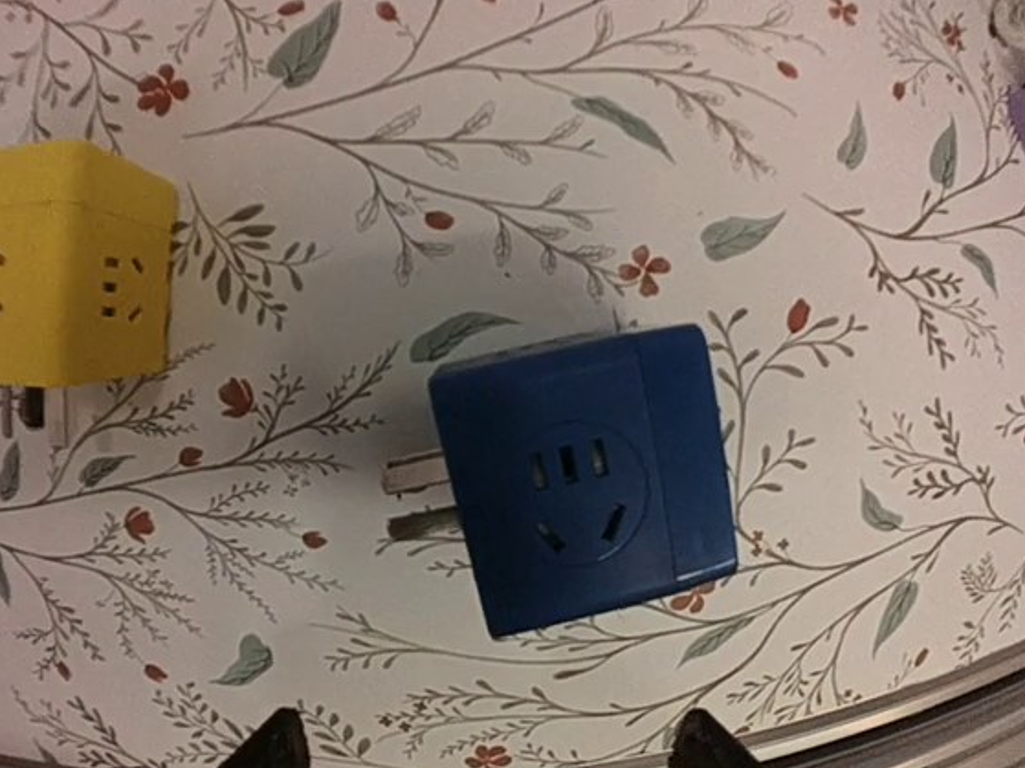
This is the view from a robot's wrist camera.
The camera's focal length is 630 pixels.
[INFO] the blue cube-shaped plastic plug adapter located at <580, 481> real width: 5.7cm
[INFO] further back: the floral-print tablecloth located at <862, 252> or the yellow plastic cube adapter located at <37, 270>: the floral-print tablecloth
